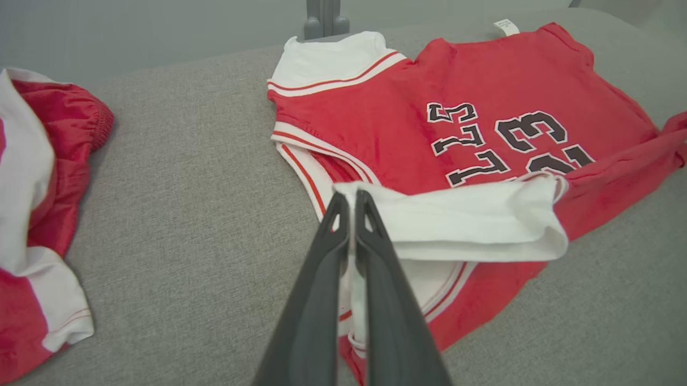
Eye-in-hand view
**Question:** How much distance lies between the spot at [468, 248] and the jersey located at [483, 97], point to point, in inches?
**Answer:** 8.9

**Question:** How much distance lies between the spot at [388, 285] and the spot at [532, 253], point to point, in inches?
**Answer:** 3.7

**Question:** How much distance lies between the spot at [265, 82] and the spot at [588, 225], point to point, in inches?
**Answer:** 13.1

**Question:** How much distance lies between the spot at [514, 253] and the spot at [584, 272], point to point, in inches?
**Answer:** 5.6

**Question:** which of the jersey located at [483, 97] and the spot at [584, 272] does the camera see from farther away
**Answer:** jersey located at [483, 97]

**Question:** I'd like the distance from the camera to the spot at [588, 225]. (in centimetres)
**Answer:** 21.5

